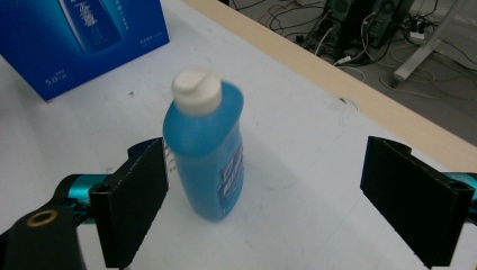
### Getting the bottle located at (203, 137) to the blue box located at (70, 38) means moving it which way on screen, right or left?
left

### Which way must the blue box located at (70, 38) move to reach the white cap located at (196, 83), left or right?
right

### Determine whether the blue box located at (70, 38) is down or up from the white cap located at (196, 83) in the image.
up

